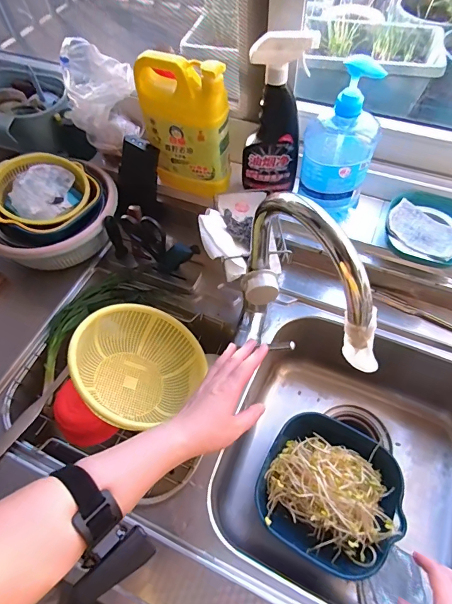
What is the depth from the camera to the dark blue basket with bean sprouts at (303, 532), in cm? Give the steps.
Edges: (269, 449), (402, 538)
Actual size across the view: about 26.5 cm
Apparent size = sqrt((402 - 269)^2 + (538 - 449)^2) = 160 px
Focal length: about 380 px
Depth = focal length * actual size / apparent size = 380 * 26.5 / 160 = 62.9 cm
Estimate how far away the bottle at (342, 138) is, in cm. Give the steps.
Edges: (368, 56), (318, 205)
Actual size across the view: about 24.1 cm
Apparent size = sqrt((368 - 318)^2 + (205 - 56)^2) = 157 px
Depth = focal length * actual size / apparent size = 380 * 24.1 / 157 = 58.3 cm
